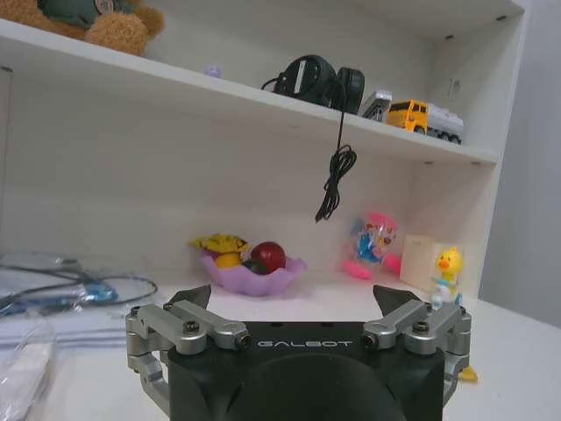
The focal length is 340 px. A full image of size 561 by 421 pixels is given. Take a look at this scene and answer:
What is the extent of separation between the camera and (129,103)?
2.127ft

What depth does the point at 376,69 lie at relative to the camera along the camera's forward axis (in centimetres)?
89.9

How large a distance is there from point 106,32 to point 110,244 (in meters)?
0.389

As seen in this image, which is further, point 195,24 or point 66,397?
point 195,24

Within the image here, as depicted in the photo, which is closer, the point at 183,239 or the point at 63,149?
the point at 63,149

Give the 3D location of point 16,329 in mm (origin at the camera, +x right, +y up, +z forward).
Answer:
(-285, -127, 371)

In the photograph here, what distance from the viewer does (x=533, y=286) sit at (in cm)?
103.6

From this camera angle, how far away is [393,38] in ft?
2.979

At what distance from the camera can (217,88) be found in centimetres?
48.4

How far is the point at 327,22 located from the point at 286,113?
1.290ft

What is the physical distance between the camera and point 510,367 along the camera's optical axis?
468mm

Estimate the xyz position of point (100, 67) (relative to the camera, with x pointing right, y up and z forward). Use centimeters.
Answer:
(-22.9, 18.9, 43.9)

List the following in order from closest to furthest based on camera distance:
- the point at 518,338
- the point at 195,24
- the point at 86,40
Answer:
the point at 86,40 < the point at 518,338 < the point at 195,24

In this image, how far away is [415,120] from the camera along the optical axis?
0.752 meters

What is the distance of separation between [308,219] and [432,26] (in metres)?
0.601

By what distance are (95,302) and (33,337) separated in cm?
9.4

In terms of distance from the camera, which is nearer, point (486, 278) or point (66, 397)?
point (66, 397)

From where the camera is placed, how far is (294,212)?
84.1 cm

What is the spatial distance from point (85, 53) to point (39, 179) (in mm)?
307

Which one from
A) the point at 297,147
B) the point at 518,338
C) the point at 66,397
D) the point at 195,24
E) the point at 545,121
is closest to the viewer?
the point at 66,397

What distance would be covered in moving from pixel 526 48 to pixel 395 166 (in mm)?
627

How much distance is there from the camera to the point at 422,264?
0.845 meters

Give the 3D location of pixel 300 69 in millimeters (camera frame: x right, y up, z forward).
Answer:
(41, 252, 599)
